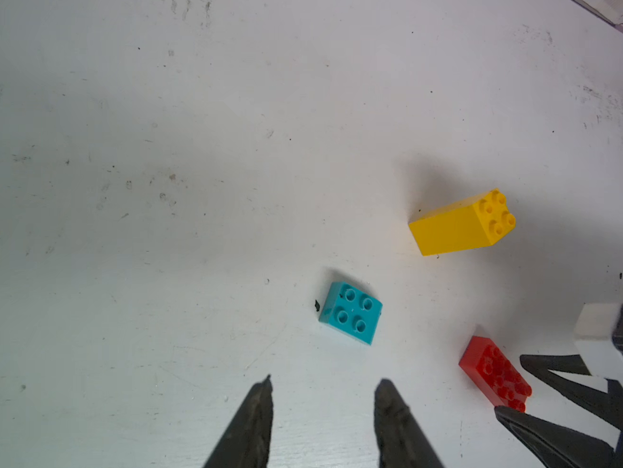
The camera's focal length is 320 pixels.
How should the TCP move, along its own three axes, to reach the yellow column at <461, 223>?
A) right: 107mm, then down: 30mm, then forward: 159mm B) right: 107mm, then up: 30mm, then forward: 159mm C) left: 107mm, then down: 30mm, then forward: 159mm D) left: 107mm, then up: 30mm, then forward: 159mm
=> A)
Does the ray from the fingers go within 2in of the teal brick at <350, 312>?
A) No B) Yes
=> A)
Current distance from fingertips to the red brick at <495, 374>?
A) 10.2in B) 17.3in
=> A)
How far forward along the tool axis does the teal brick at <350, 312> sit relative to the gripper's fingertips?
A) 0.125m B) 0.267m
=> A)
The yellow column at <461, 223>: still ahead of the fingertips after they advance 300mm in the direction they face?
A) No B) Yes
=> A)
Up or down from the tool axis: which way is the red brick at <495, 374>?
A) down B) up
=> A)
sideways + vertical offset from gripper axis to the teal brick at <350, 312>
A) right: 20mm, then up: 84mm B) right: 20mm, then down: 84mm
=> B)
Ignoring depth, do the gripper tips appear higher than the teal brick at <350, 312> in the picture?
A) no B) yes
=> A)
